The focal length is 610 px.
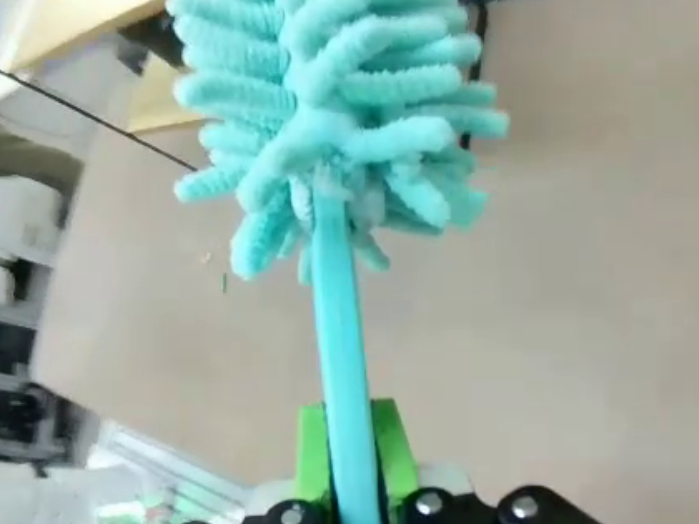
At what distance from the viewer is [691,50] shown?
49.3 centimetres

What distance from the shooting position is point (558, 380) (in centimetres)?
51.5

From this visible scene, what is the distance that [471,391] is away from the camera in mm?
572

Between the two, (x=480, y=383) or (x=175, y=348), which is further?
(x=175, y=348)

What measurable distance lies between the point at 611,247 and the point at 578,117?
0.140 metres

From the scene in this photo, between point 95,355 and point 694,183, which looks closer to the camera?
point 694,183

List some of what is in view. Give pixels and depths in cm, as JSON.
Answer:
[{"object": "duster", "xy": [323, 80], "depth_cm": 12.4}]

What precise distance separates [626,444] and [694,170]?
0.244 meters

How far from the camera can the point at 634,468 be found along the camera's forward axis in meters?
0.446

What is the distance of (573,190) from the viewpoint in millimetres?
552

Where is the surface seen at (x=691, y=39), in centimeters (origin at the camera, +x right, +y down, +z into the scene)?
(33.1, -21.4, 49.4)

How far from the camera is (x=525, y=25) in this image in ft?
2.089

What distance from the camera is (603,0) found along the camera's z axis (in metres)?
0.572

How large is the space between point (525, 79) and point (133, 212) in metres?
0.693

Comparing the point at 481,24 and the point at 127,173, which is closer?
the point at 481,24

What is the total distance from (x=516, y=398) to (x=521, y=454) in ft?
0.173

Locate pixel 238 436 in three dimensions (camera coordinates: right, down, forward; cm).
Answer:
(-13.6, 21.7, 72.3)

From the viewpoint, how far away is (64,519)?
81.9 centimetres
